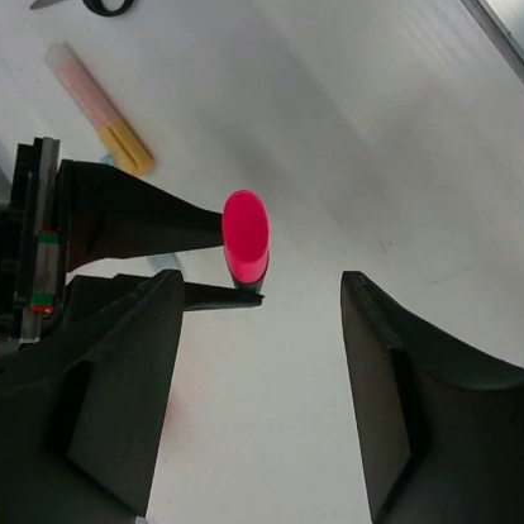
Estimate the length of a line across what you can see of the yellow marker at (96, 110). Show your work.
Physical size ~ 12.5 cm
Endpoints: (49, 47), (144, 173)
Size in pixels = sqrt((144 - 49)**2 + (173 - 47)**2) = 158 px
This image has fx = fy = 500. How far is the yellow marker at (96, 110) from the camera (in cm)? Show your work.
Distance = focal length * physical size / size in pixels = 500 * 12.5 / 158 = 39.6 cm
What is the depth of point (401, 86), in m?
0.258
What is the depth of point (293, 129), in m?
0.303
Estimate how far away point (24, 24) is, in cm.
39.0
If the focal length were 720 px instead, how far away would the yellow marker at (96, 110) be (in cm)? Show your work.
Distance = focal length * physical size / size in pixels = 720 * 12.5 / 158 = 57.0 cm
